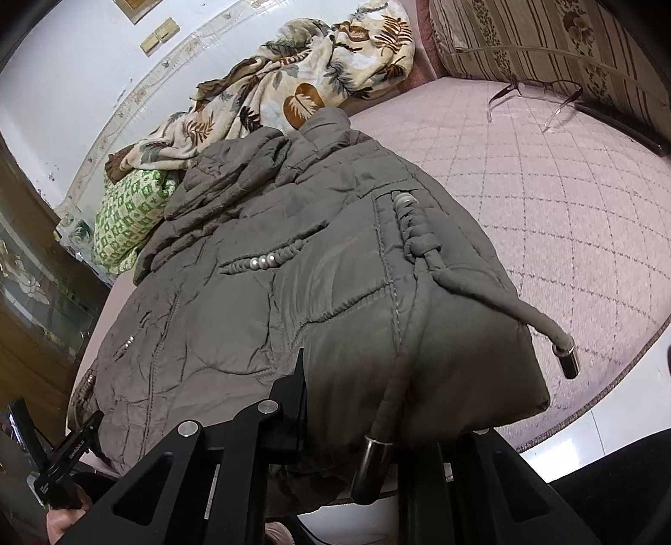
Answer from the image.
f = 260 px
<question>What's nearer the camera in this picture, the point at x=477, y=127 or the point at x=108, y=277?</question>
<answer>the point at x=477, y=127</answer>
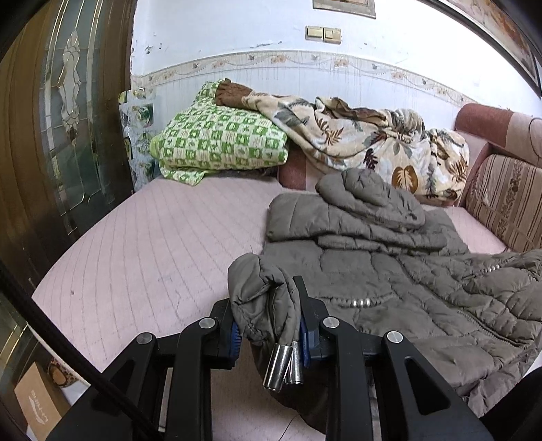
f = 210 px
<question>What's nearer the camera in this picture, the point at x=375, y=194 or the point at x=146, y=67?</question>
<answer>the point at x=375, y=194</answer>
